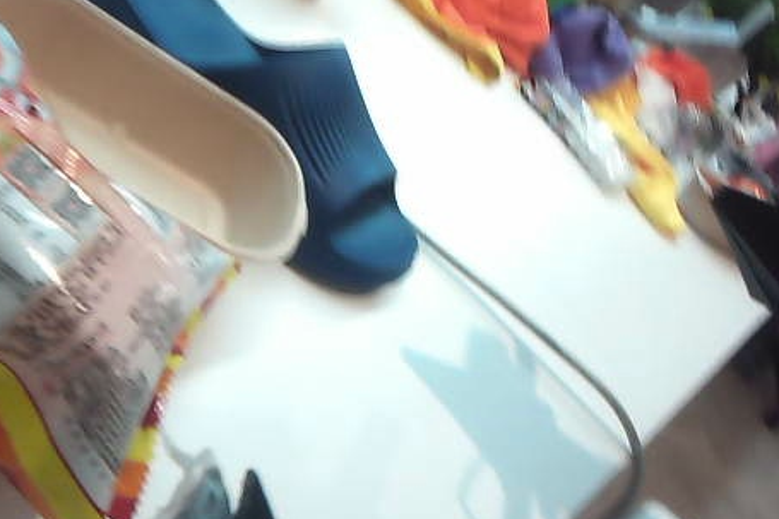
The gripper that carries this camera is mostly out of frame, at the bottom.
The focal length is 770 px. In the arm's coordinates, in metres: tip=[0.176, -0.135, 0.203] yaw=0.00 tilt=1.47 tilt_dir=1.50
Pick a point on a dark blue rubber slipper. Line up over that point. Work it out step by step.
Dark blue rubber slipper: pixel (360, 244)
Going straight down, the gripper lands: below the image
Error right in the image ≈ 0.143 m
Error up in the image ≈ 0.289 m
Image right, in the arm's axes = (cos(yaw), sin(yaw)) = (cos(0.00), sin(0.00)) = (1.000, 0.000)
Image up, in the arm's axes = (-sin(yaw), cos(yaw)) = (0.000, 1.000)
Move = error right * image right + error up * image up = 0.143 * (1.000, 0.000) + 0.289 * (0.000, 1.000) = (0.143, 0.289) m
Goal = tip + move = (0.176, -0.135) + (0.143, 0.289) = (0.319, 0.154) m
Distance to move = sqrt(0.143^2 + 0.289^2) = 0.322 m
Lined up before the move (within 0.02 m)? 0.322 >= 0.02, so no
